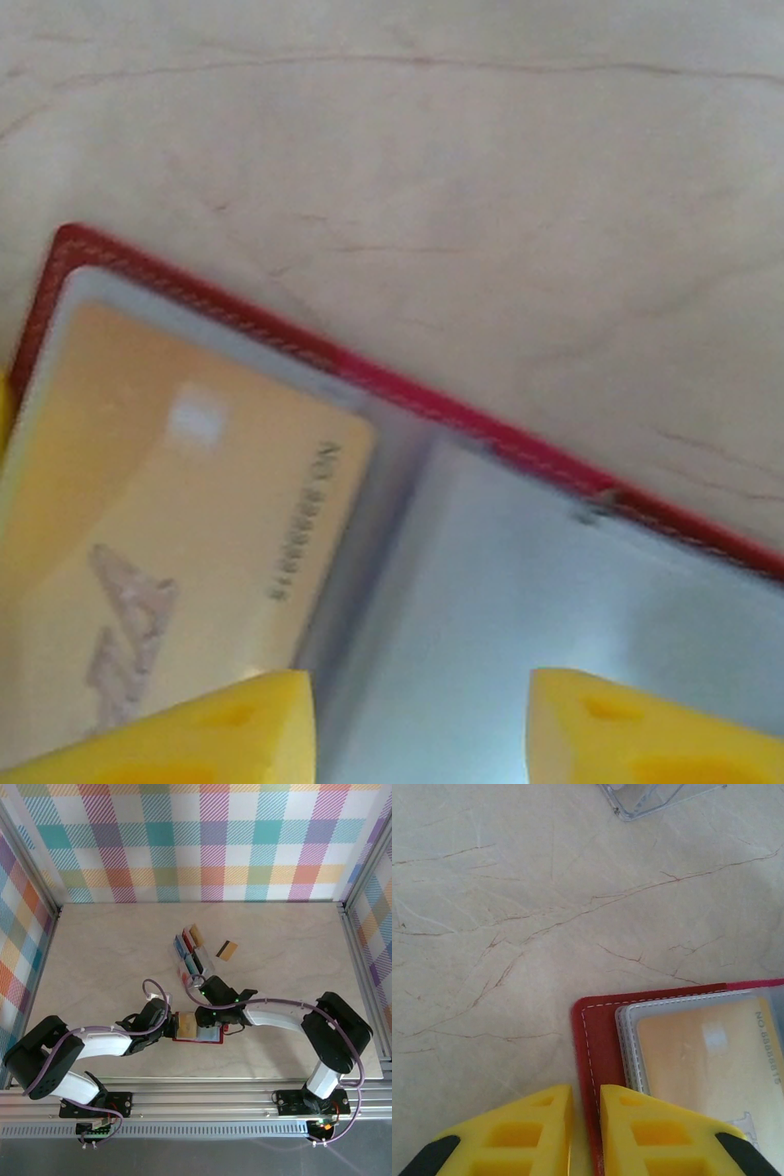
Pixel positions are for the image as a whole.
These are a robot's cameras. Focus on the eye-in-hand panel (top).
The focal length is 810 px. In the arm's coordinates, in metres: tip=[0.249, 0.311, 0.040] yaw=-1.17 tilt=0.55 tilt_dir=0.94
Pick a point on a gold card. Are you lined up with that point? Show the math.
Gold card: at (150, 510)
Spot straight below the gripper: (459, 663)
Error right in the picture ~ -0.049 m
Error up in the picture ~ 0.020 m
Picture right, in the arm's axes = (cos(yaw), sin(yaw)) = (cos(-1.17), sin(-1.17)) = (0.390, -0.921)
Picture up, in the arm's axes = (-sin(yaw), cos(yaw)) = (0.921, 0.390)
Move = error right * picture right + error up * picture up = -0.049 * (0.390, -0.921) + 0.020 * (0.921, 0.390) = (-0.001, 0.053) m
New position = tip + move = (0.249, 0.311) + (-0.001, 0.053) = (0.248, 0.364) m
Distance to move = sqrt((-0.001)**2 + 0.053**2) = 0.053 m
Lined up (within 0.02 m)? 0.053 >= 0.02, so no
